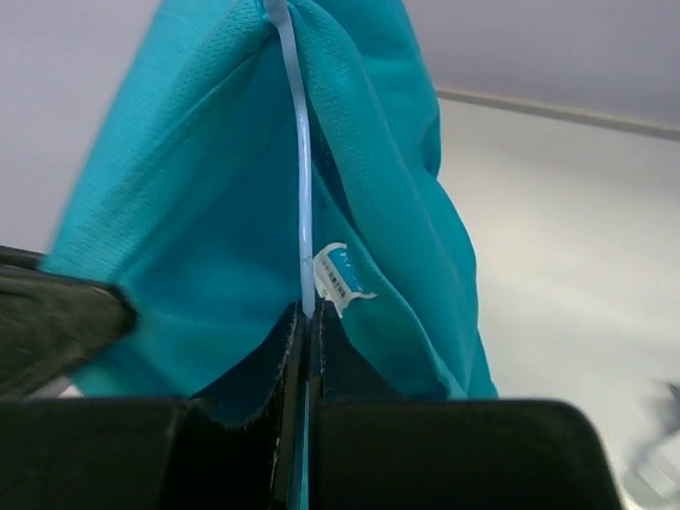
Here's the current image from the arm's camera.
Q1. Looking at this photo, what's the depth of the point at x=494, y=323? (in mm) Roughly is fine. Answer in a sentence.
A1. The distance from the camera to the point at x=494, y=323 is 462 mm.

Q2. Camera-to-point at x=554, y=111 range? (in mm) Roughly is fine. Answer in a sentence.
A2. From where the picture was taken, the point at x=554, y=111 is about 653 mm away.

Q3. how far the point at x=243, y=379 from the point at x=64, y=144
(in mm) Roughly is fine. Answer in a sentence.
A3. Taking depth into account, the point at x=243, y=379 and the point at x=64, y=144 are 494 mm apart.

Q4. Depth of the point at x=643, y=307 from the viewer? (in mm) Roughly is fine. Answer in a sentence.
A4. The estimated depth of the point at x=643, y=307 from the camera is 434 mm.

Q5. How much farther from the camera is the point at x=411, y=265 than the point at x=243, y=379? (in mm) Roughly is fine. Answer in a sentence.
A5. Subtracting the depth of the point at x=243, y=379 from that of the point at x=411, y=265 gives 67 mm.

Q6. Say whether the point at x=64, y=144 is located less than 930 mm from the camera that shot this.
A6. yes

Q7. The point at x=100, y=33: more than 300 mm from the lens or not?
A7. yes

